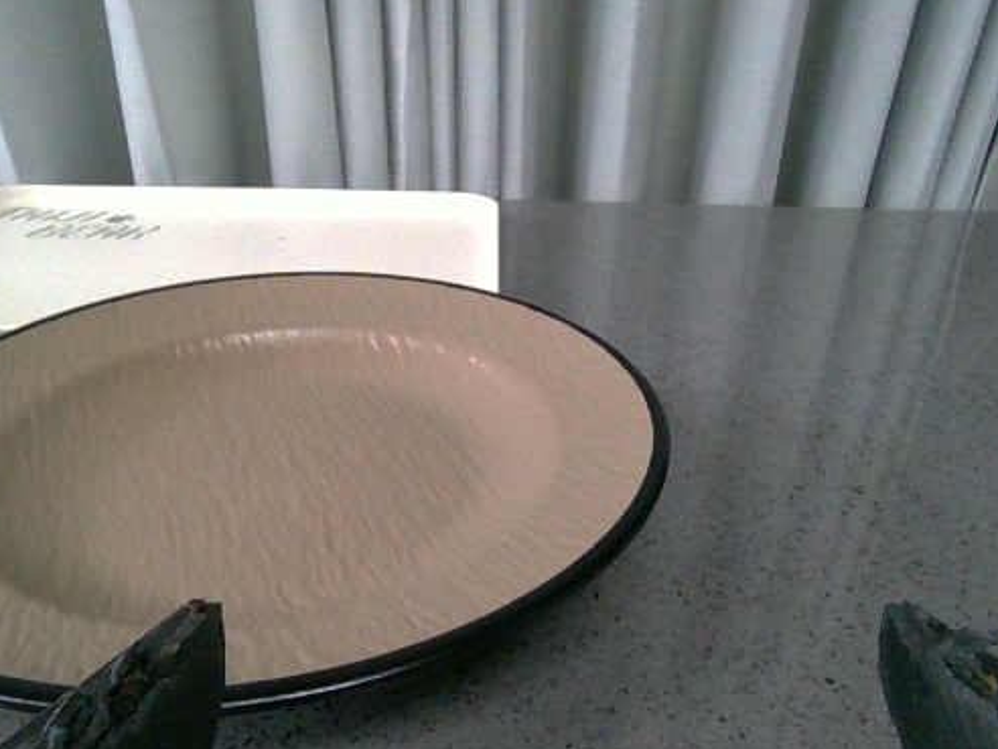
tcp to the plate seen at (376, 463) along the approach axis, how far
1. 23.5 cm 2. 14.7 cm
2. 14.7 cm
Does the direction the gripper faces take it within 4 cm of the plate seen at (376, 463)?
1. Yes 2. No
2. No
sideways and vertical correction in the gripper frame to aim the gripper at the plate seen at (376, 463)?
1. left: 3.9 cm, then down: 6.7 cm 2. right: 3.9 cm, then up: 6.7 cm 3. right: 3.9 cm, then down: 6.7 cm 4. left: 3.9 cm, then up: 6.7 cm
1. left: 3.9 cm, then down: 6.7 cm
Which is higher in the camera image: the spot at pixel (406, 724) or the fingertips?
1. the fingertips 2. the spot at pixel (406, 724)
1. the fingertips
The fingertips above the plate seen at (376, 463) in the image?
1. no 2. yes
1. no
